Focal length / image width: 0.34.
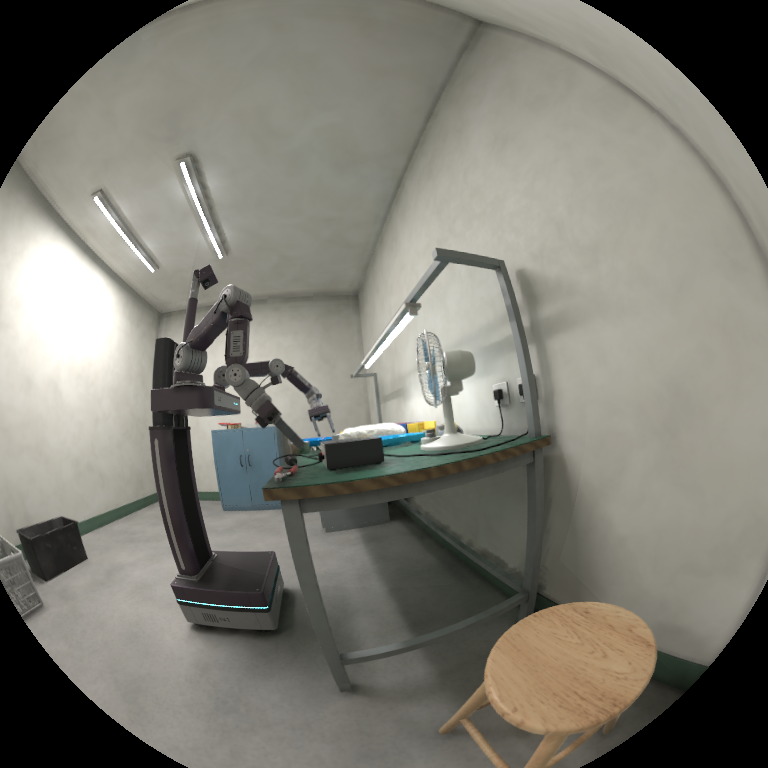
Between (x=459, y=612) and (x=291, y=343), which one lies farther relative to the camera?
(x=291, y=343)

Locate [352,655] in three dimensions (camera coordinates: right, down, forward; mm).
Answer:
(-88, 755, 434)

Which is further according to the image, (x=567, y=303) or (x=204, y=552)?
(x=204, y=552)

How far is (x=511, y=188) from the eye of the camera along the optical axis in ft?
2.165

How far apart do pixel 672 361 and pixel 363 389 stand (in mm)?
3115

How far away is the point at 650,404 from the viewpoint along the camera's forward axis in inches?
14.07

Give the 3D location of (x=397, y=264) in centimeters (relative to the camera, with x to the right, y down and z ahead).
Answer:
(10.5, -92.8, 187.2)

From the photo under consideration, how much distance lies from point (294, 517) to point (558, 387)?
2.514 ft

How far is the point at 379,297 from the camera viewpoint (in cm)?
244.2

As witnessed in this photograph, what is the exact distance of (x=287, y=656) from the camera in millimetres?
518

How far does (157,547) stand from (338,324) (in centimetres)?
318.4

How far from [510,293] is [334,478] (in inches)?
28.65

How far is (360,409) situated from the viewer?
3.238m

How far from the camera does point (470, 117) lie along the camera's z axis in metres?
0.697

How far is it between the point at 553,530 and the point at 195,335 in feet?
4.432

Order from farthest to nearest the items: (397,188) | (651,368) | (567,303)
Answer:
1. (397,188)
2. (567,303)
3. (651,368)

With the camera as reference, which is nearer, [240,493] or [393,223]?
[393,223]

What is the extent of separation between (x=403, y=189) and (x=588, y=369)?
1.802 m

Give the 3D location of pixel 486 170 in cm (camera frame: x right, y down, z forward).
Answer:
(41.6, -86.7, 74.5)

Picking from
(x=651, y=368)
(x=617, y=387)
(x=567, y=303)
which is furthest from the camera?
(x=567, y=303)

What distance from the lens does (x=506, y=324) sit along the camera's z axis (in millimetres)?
845

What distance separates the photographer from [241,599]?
0.637 meters

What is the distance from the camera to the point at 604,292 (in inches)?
17.75
